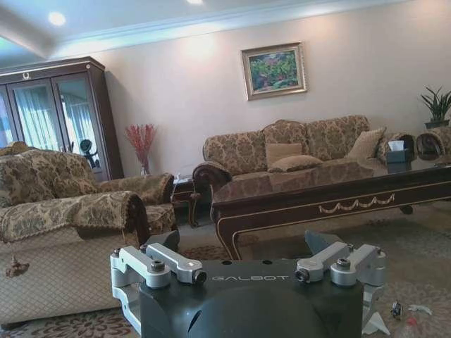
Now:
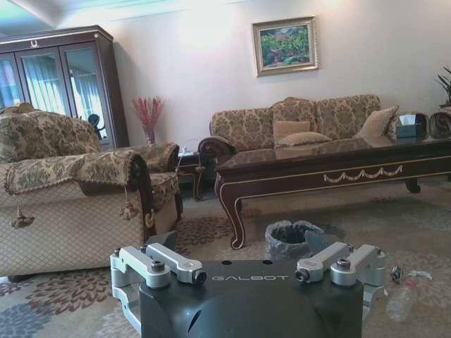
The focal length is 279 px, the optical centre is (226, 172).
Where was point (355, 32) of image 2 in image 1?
[340, 56]
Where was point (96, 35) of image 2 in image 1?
[88, 66]
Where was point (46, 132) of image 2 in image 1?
[41, 172]
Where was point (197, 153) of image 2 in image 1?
[192, 179]
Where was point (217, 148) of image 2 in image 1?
[211, 175]
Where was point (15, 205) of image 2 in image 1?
[9, 252]
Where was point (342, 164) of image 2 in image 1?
[336, 195]
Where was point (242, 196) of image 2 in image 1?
[239, 230]
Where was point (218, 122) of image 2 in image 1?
[211, 146]
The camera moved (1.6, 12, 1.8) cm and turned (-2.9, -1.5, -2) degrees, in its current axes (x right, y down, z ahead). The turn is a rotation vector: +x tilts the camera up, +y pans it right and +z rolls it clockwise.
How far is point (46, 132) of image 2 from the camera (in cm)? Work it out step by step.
Match in image 1: (41, 172)
Lens distortion: small
With the camera's turn undone = (41, 172) rotated by (2.9, 1.5, 2) degrees = (51, 152)
Parallax in y = 152 − 132 = 20 px
Pixels from centre = 152 − 172 = -20 px
Depth = (focal length × move down − pixels from centre × move ahead) ÷ parallax = (279 × 12 − (-20) × 1.8) ÷ 20 = (3348 − (-36)) ÷ 20 = 3384 ÷ 20 = 169.2 cm
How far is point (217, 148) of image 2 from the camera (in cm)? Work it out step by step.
Match in image 1: (211, 175)
Lens distortion: small
With the camera's turn undone = (211, 175) rotated by (2.9, 1.5, 2) degrees = (218, 160)
Parallax in y = 160 − 148 = 12 px
Pixels from centre = 160 − 172 = -12 px
Depth = (focal length × move down − pixels from centre × move ahead) ÷ parallax = (279 × 12 − (-12) × 1.8) ÷ 12 = (3348 − (-21.6)) ÷ 12 = 3369.6 ÷ 12 = 280.8 cm
